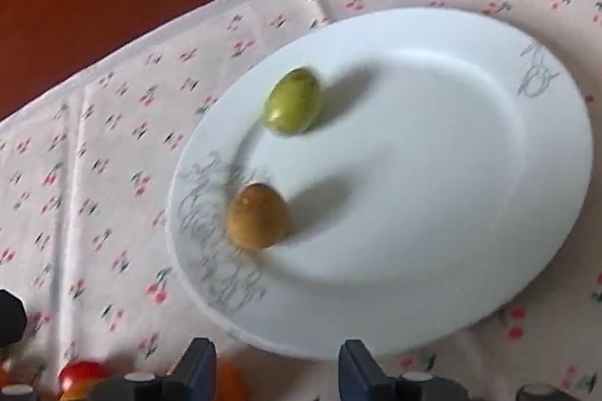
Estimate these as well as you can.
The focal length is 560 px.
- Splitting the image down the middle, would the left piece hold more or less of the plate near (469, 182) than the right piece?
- Less.
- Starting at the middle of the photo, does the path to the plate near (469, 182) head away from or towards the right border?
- Towards.
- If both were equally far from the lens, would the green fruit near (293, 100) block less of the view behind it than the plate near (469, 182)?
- Yes.
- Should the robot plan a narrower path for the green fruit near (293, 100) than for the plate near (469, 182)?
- Yes.
